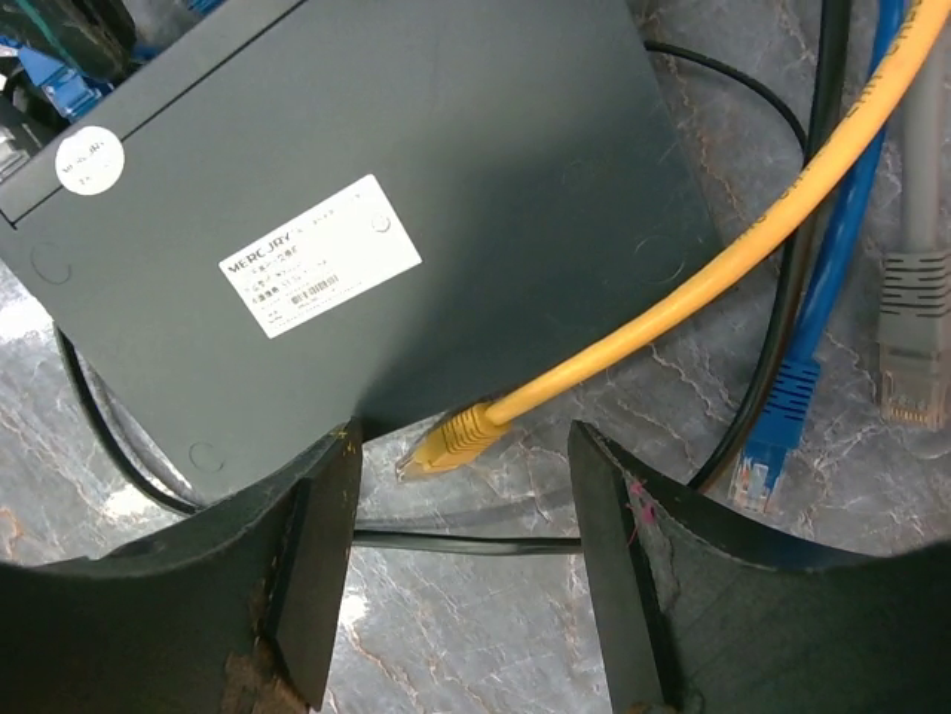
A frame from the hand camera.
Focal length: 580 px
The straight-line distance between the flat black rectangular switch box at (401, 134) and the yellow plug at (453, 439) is 0.074 m.
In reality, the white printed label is 0.021 m wide.
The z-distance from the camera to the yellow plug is 0.150 m.
